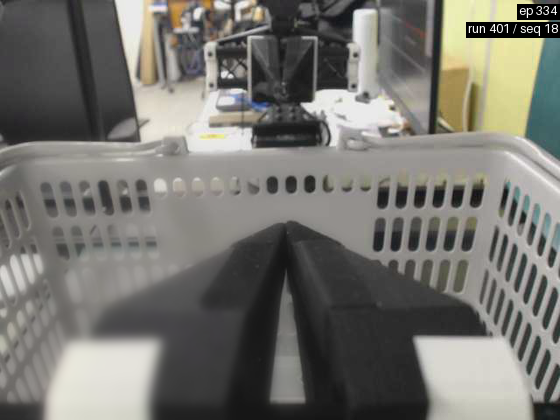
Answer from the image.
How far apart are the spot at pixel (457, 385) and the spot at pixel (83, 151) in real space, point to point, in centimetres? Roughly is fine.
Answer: Just about 44 centimeters.
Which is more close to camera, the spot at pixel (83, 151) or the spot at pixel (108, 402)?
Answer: Closer: the spot at pixel (108, 402)
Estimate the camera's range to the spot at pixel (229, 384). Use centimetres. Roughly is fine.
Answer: Roughly 8 centimeters.
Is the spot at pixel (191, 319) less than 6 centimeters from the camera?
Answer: no
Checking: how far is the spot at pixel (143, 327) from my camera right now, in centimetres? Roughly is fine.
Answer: Estimated at 8 centimeters.
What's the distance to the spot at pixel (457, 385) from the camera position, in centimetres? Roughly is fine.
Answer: 7 centimeters, roughly.
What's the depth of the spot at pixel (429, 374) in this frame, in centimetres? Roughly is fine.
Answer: It's about 8 centimeters away.
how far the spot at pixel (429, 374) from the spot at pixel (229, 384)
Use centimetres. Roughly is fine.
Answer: That's roughly 3 centimeters.
